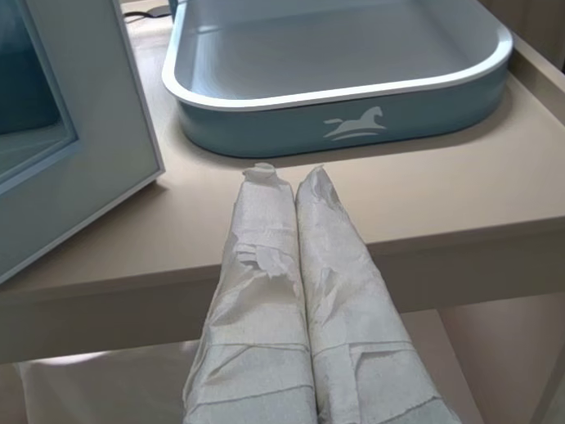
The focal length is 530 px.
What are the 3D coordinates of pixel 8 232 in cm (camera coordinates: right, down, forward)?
(-20.6, 1.5, 38.3)

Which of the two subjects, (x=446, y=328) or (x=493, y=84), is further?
(x=446, y=328)

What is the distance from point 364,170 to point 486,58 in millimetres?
188

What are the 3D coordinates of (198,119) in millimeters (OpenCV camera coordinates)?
(-81, -87, 504)

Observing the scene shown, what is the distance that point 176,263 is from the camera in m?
0.407

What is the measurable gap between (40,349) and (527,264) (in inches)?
16.72

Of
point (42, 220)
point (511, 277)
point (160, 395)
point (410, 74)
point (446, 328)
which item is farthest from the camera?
point (446, 328)

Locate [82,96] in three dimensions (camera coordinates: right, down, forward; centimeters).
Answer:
(-15.2, -8.8, 39.6)

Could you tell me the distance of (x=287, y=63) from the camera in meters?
0.658

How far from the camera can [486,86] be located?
0.499 metres

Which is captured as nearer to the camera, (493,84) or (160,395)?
(493,84)

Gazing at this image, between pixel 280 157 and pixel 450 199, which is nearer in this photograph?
pixel 450 199

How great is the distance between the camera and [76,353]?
459mm

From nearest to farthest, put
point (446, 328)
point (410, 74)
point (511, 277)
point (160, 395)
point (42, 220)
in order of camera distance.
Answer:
point (42, 220) → point (511, 277) → point (410, 74) → point (160, 395) → point (446, 328)

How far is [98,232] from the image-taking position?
44.4cm

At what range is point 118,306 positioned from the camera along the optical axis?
422mm

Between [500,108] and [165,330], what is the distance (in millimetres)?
383

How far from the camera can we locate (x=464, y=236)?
41.8cm

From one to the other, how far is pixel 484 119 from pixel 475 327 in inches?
14.99

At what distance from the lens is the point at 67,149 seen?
1.315ft

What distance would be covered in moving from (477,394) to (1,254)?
712 millimetres

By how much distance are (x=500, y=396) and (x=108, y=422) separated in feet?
1.765

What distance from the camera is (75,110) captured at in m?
0.393
